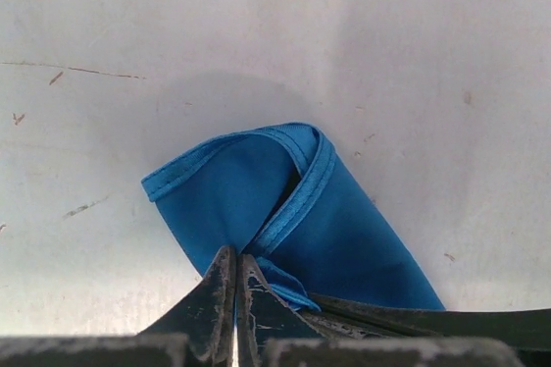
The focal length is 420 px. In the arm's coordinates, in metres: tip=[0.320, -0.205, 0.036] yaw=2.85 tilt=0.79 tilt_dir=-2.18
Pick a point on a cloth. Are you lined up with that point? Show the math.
Cloth: pixel (262, 193)
Going straight down, the gripper lands at: (218, 249)
Gap right in the picture ≈ 0.011 m
Gap up in the picture ≈ 0.025 m
Picture right, in the arm's axes = (cos(yaw), sin(yaw)) = (cos(2.85), sin(2.85)) = (-0.958, 0.287)
Picture up, in the arm's axes = (-sin(yaw), cos(yaw)) = (-0.287, -0.958)
Move = gap right × picture right + gap up × picture up = 0.011 × (-0.958, 0.287) + 0.025 × (-0.287, -0.958) = (-0.018, -0.021) m
Goal = tip + move = (0.320, -0.205) + (-0.018, -0.021) = (0.302, -0.226) m
Length of the move = √((-0.018)² + (-0.021)²) = 0.028 m
Lined up (within 0.02 m)? 0.028 ≥ 0.02, so no
